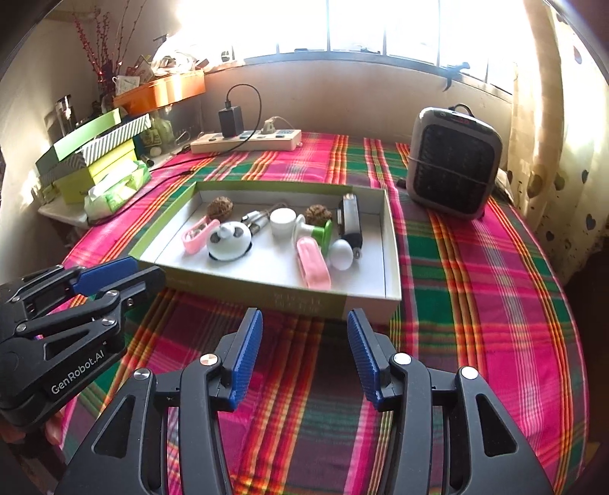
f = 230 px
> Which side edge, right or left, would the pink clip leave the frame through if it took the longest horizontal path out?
Right.
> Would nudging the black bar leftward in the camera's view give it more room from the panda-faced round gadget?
No.
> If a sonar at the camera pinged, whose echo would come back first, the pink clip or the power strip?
The pink clip.
